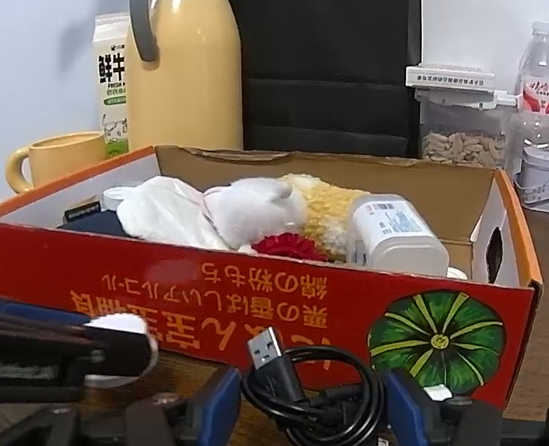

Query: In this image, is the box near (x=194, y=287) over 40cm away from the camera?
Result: no
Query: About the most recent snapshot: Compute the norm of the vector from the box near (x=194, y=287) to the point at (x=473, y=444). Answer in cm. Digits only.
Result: 17.2
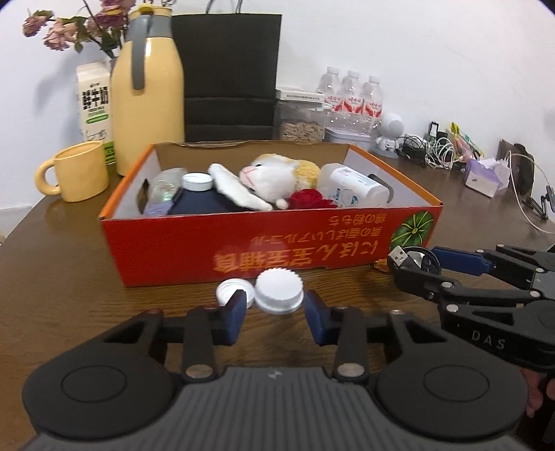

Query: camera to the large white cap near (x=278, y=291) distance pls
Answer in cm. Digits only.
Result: 19.8
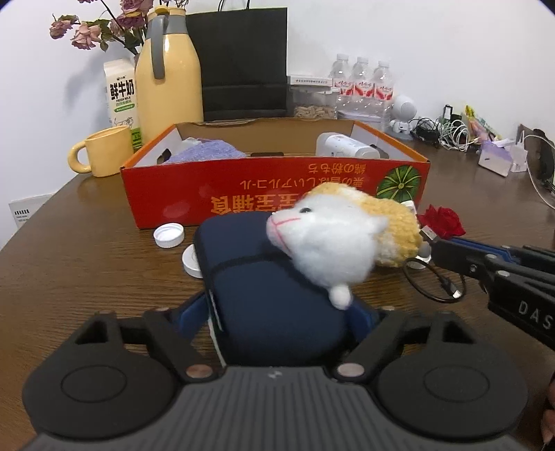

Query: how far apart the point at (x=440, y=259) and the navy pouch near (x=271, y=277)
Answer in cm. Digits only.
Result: 11.5
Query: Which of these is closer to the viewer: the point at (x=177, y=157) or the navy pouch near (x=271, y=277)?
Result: navy pouch near (x=271, y=277)
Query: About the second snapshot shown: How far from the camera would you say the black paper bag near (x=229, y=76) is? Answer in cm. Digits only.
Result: 47.1
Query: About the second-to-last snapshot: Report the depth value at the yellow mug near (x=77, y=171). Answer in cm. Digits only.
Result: 30.4
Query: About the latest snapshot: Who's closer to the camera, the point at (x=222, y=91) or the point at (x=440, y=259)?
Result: point at (x=440, y=259)
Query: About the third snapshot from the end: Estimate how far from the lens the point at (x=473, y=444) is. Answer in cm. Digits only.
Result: 7.3
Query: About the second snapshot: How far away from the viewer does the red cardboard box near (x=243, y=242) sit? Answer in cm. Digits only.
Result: 19.9
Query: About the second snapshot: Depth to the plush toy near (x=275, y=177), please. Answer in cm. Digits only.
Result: 27.4
